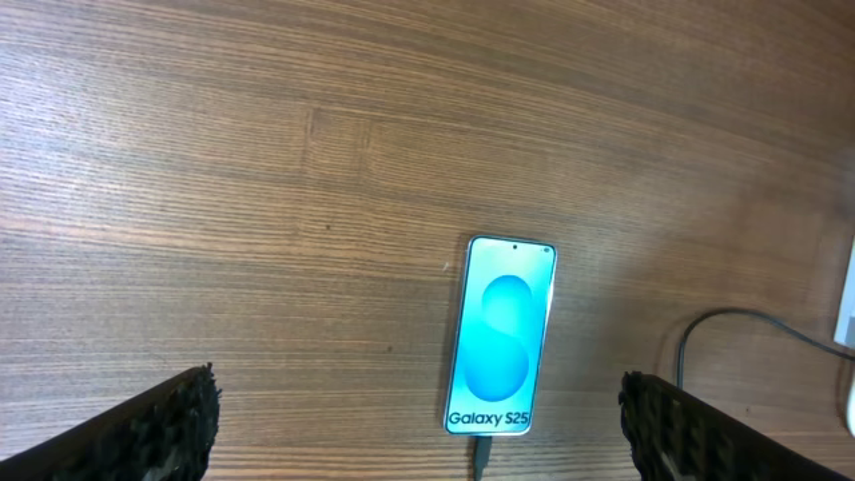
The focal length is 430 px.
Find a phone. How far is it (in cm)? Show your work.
Location: (509, 274)
Endpoints: (487, 434), (514, 239)
Apparent span = √((514 - 487)² + (434 - 239)²) = 197 px
Physical span ≈ 14.5 cm
Depth = focal length · physical span / apparent span = 430 · 14.5 / 197 = 31.6 cm
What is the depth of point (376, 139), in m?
0.29
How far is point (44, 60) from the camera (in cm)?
23.3
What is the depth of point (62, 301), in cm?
24.3
